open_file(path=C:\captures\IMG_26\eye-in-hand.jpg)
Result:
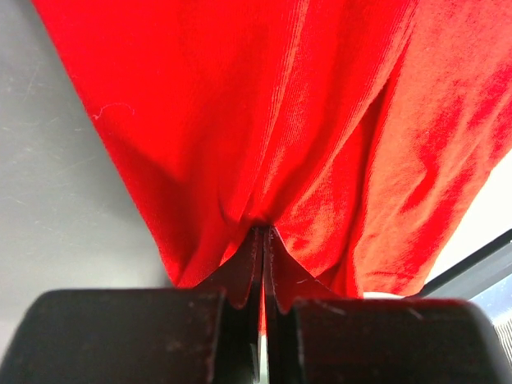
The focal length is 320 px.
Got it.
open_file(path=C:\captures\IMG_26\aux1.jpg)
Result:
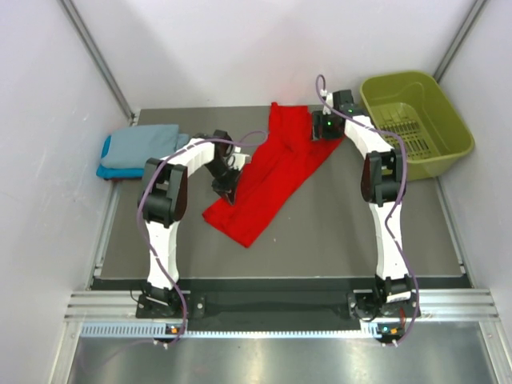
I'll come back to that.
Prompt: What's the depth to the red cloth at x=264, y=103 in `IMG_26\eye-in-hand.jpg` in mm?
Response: 95 mm.

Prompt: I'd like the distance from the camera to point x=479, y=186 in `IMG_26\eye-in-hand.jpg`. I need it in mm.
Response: Approximately 178 mm.

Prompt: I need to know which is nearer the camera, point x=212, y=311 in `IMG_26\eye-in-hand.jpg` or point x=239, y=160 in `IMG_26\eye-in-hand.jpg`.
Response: Point x=212, y=311 in `IMG_26\eye-in-hand.jpg` is closest.

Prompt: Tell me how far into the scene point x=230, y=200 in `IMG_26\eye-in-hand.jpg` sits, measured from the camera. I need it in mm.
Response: I'd say 116 mm.

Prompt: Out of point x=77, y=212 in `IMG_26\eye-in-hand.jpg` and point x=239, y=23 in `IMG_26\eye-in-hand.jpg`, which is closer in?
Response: Point x=239, y=23 in `IMG_26\eye-in-hand.jpg`, by the look of it.

